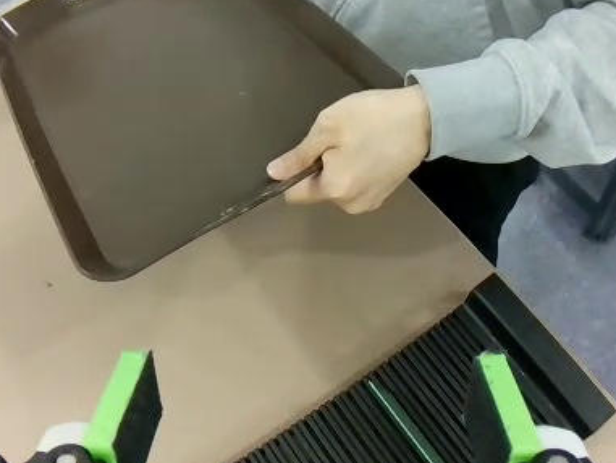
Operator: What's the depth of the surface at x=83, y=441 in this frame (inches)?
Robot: 4.1 in
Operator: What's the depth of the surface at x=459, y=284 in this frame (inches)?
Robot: 22.8 in
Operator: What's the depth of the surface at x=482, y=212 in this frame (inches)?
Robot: 30.3 in
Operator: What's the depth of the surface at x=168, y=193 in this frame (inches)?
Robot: 18.4 in
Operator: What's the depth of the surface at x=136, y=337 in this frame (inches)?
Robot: 23.4 in
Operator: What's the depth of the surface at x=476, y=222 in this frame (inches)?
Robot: 30.8 in
